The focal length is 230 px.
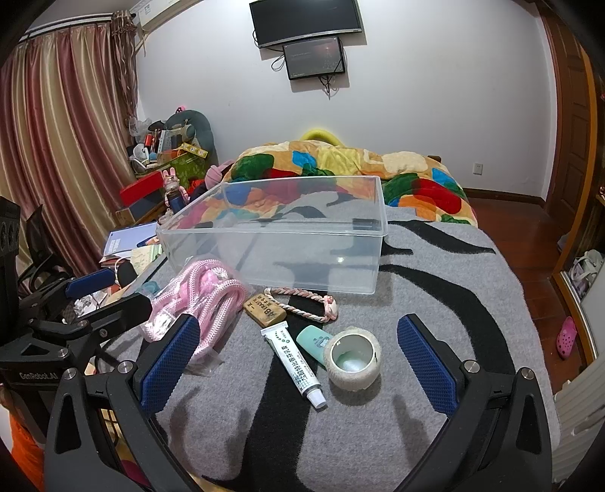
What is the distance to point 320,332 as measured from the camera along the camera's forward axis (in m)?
0.182

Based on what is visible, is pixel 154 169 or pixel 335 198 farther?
pixel 154 169

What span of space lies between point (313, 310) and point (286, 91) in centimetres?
174.2

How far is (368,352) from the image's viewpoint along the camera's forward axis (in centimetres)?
14.0

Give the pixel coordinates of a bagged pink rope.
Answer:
(200, 299)

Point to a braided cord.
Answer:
(301, 312)

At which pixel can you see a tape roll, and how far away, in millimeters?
(353, 357), 147 millimeters

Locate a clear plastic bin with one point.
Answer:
[279,241]

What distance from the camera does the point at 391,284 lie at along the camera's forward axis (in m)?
0.228

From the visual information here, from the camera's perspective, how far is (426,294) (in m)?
0.207

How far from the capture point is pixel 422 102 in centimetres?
124.2

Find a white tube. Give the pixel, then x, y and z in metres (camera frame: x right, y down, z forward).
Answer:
(293, 360), at (-0.002, 0.081, 0.162)

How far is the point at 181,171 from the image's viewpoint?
156.8cm

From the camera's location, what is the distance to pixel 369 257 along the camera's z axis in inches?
7.82

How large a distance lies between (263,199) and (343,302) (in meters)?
0.221

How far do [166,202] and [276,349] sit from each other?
49.53 inches

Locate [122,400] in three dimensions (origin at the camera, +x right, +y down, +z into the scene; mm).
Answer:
(-53, 45, 45)

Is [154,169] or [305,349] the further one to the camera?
[154,169]

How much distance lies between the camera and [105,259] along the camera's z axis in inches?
28.71

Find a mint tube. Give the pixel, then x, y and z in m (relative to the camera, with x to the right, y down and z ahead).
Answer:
(314, 339), at (0.014, 0.070, 0.176)

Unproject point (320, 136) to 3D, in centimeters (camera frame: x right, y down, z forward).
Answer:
(17.9, -86.4, 159.8)

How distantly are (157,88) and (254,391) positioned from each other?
246.2cm

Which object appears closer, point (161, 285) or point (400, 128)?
point (161, 285)
